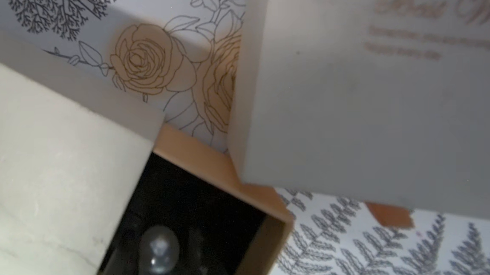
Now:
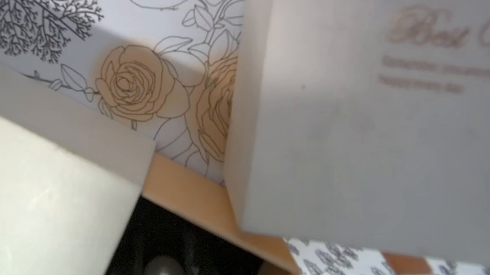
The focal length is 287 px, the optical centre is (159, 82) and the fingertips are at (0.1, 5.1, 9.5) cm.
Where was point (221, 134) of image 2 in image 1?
[225, 106]
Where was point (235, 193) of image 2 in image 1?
[237, 152]
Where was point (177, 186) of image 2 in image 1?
[185, 149]
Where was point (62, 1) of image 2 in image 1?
out of view
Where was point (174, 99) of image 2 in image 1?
[182, 74]
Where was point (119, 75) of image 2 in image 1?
[132, 51]
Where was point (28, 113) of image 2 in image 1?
[53, 79]
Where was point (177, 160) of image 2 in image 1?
[184, 130]
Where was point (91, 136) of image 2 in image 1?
[108, 102]
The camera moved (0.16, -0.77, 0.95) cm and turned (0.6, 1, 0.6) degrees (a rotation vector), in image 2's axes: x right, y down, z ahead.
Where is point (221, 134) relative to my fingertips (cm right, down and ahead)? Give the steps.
In image 1: (225, 106)
Lens distortion: small, but non-square pixels can throw off triangulation
Estimated depth ~ 10.5 cm
Right of the camera = (x - centre x) * depth / focal length = (221 - 159) * 10.5 / 287 = 2.3 cm
Down from the camera = (y - centre y) * depth / focal length = (134 - 82) * 10.5 / 287 = 1.9 cm
Offset = (right, down, depth) - fingertips = (2.3, 1.9, 10.5) - (0.1, 5.1, 9.5) = (2.2, -3.2, 1.0) cm
If I closed now, would that point be between the fingertips? no
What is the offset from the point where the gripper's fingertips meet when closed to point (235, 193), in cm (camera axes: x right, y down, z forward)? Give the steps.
In image 1: (237, 152)
Lens distortion: small
Without the rotation = (237, 152) rotated by (-0.6, -1, -0.6) degrees = (233, 154)
Parallax in y = 154 - 193 = -39 px
Pixels from centre = 154 - 82 = 72 px
Depth = (focal length * move down - pixels from centre * move ahead) / parallax = (287 * (-0.77) - 72 * 0.95) / (-39) = (-220.99 - 68.4) / (-39) = -289.39 / (-39) = 7.4 cm
Right of the camera ~ 2.0 cm
Down from the camera ~ 2.7 cm
Offset = (right, down, depth) - fingertips = (2.0, 2.7, 7.4) - (0.1, 5.1, 9.5) = (1.9, -2.4, -2.1) cm
If I closed now, would that point be between the fingertips? no
